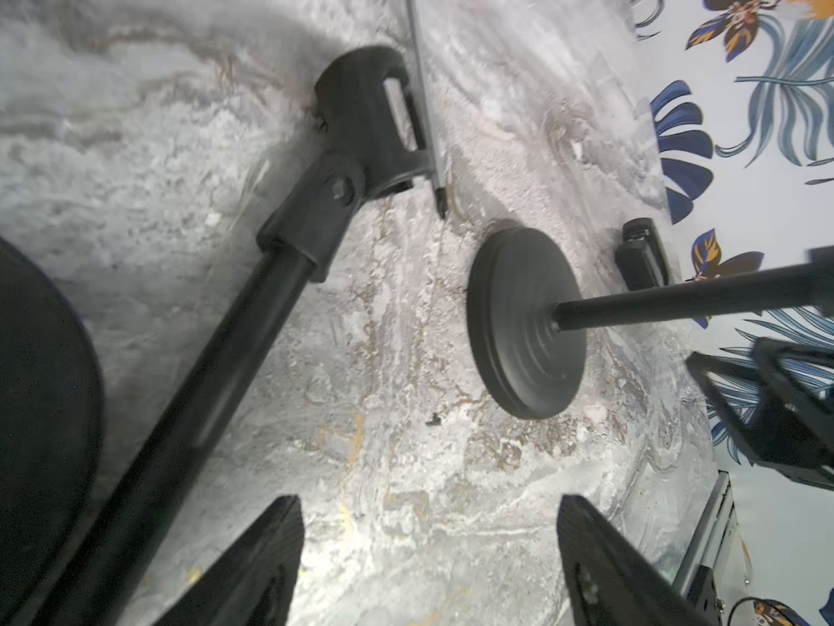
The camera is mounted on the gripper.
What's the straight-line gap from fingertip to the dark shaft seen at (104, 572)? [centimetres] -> 7.6 centimetres
